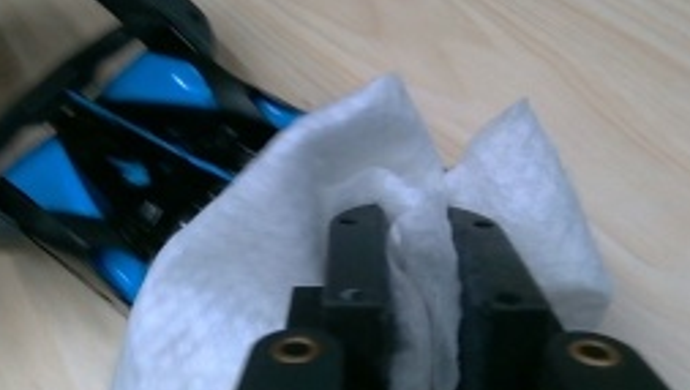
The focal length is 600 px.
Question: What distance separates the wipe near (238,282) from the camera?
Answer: The camera is 9.0 centimeters from the wipe near (238,282).

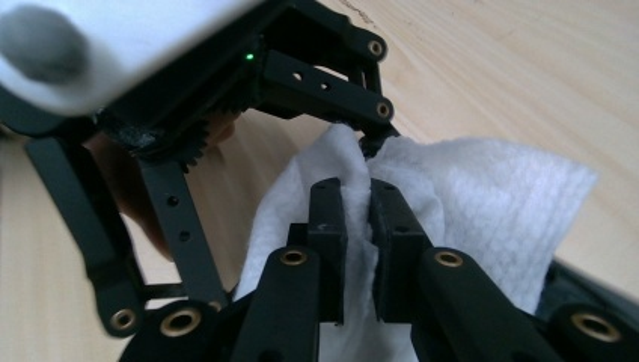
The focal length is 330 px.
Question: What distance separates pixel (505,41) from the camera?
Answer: The camera is 22.0 centimeters from pixel (505,41).

